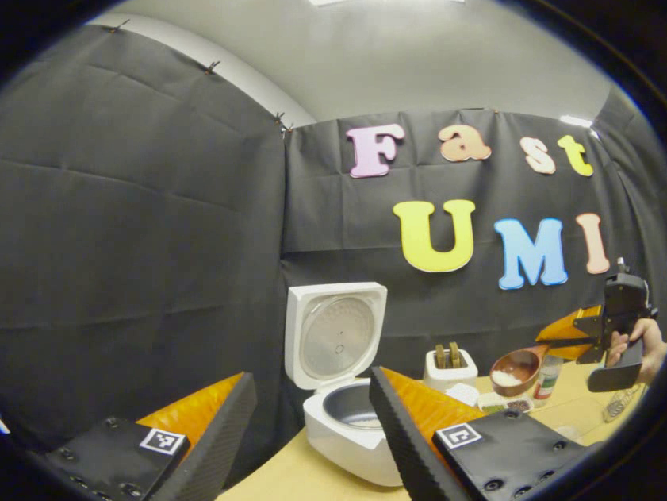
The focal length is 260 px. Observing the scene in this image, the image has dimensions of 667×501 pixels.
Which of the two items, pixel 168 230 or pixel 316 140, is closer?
pixel 168 230

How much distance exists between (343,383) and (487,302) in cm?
70.2

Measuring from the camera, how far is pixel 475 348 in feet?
2.843

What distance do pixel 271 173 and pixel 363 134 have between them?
0.548 m

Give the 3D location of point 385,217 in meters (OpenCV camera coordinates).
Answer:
(0.228, -0.163, 1.091)

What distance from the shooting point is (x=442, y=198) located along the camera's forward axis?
1025mm

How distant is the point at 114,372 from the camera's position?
0.407 meters

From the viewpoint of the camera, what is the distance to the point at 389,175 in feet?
3.716

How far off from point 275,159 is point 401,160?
65.7cm

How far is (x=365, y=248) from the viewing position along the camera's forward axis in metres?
1.089

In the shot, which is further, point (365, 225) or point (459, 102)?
point (459, 102)

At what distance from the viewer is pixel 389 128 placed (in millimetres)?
1182

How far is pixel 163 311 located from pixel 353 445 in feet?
2.145

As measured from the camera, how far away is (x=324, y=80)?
88.43 inches

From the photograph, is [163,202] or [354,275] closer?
[163,202]

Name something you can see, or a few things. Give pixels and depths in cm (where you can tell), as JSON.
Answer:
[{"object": "white chopstick holder", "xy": [449, 367], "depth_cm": 58.9}, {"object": "wooden spoon", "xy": [515, 371]}, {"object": "wire whisk", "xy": [618, 402]}, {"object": "white rice cooker", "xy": [352, 438], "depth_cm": 33.6}]

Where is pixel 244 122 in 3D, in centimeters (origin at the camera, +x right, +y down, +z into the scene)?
(-41.7, -72.7, 104.9)

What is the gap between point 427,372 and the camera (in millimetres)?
593
